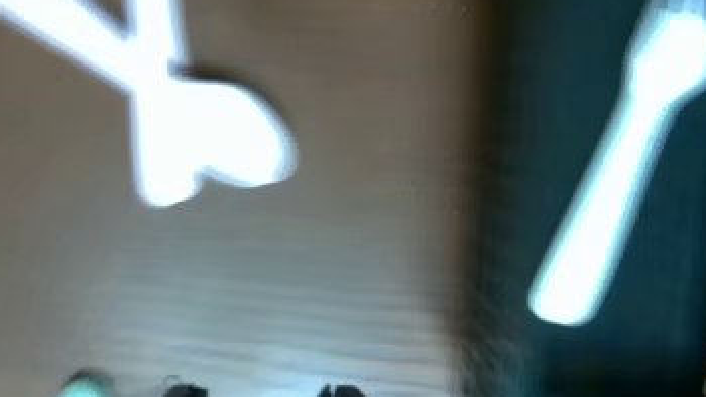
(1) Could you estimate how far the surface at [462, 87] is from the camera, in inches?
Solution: 11.4 inches.
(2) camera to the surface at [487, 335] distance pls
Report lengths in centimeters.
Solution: 29.2 centimeters.
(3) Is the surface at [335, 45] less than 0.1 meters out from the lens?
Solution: No.
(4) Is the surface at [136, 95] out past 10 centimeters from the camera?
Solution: Yes.
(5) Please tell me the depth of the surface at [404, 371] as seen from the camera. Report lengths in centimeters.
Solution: 30.4 centimeters.
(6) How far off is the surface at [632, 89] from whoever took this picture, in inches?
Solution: 11.7 inches.
